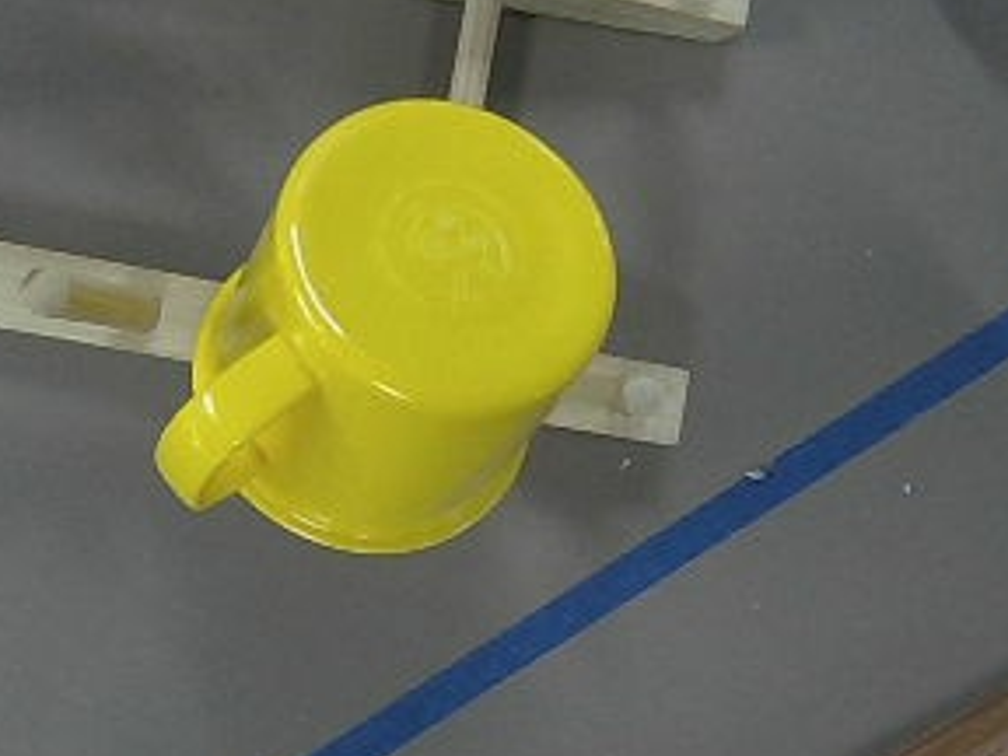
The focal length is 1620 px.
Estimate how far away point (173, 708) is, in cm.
40.1
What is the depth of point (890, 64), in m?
0.400
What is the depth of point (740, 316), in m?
0.398
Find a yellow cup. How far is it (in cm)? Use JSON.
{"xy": [418, 302], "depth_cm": 29.2}
